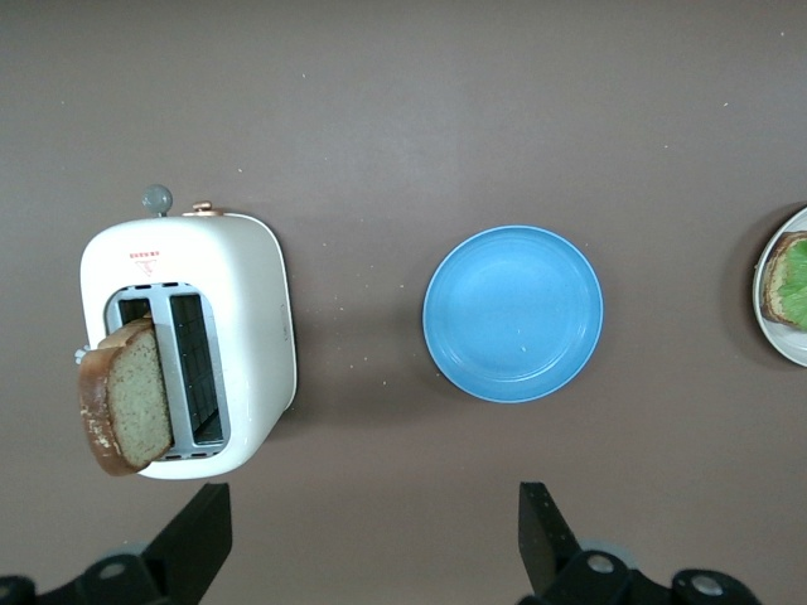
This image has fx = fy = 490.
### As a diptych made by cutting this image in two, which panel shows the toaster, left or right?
Left.

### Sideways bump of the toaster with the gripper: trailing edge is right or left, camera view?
Right.

